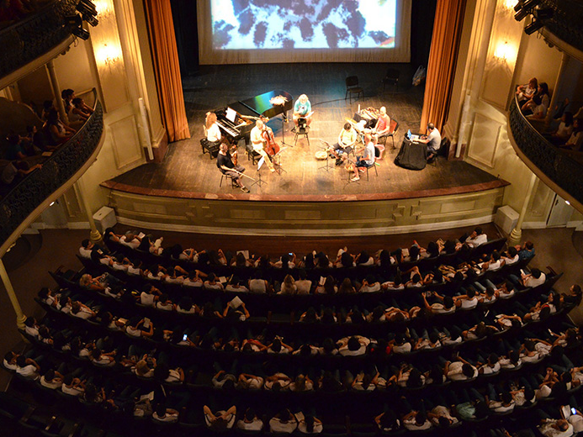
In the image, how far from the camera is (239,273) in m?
9.37

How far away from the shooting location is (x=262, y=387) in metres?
7.70

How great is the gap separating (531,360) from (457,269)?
2296 millimetres

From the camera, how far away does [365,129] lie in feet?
38.5

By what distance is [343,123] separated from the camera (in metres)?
13.7

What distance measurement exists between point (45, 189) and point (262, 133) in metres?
4.75

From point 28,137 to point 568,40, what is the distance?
28.9 feet

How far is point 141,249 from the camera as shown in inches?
387

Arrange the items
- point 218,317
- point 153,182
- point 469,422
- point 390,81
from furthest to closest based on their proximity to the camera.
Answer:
point 390,81 → point 153,182 → point 218,317 → point 469,422

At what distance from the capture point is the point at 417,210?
11085 millimetres

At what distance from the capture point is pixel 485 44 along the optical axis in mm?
10819

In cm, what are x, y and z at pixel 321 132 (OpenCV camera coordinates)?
(77, -220, 1333)

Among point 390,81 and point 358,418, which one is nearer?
point 358,418

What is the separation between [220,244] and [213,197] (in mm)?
1001

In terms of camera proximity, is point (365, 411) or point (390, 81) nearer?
point (365, 411)

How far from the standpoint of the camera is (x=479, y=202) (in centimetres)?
1123

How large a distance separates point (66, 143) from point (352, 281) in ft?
17.5

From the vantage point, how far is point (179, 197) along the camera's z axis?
10992 mm

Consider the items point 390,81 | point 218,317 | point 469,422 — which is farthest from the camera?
point 390,81

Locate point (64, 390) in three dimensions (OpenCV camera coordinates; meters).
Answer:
(-3.33, 2.53, 7.79)

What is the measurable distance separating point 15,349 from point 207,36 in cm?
1122

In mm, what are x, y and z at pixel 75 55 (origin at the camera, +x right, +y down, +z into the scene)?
(-4198, -3180, 10310)

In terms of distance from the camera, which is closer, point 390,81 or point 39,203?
point 39,203
